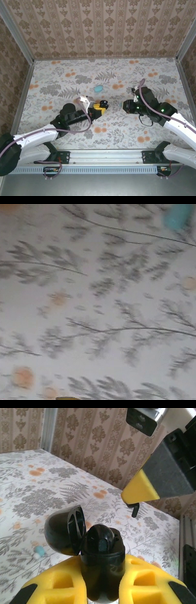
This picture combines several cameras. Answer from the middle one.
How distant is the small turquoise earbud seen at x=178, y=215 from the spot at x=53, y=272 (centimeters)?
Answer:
The spot at x=53, y=272 and the small turquoise earbud seen at x=178, y=215 sit about 10.4 cm from each other.
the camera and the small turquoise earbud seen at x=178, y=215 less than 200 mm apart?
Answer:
Nope
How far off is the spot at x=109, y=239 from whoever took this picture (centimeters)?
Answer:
From the lens, the spot at x=109, y=239 is about 29.3 cm away.
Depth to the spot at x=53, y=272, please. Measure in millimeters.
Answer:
The distance from the camera to the spot at x=53, y=272 is 305 mm.
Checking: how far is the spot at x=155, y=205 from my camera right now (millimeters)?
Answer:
The depth of the spot at x=155, y=205 is 284 mm.
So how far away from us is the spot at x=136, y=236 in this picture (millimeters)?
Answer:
Relative to the camera, the spot at x=136, y=236 sits at a depth of 286 mm.
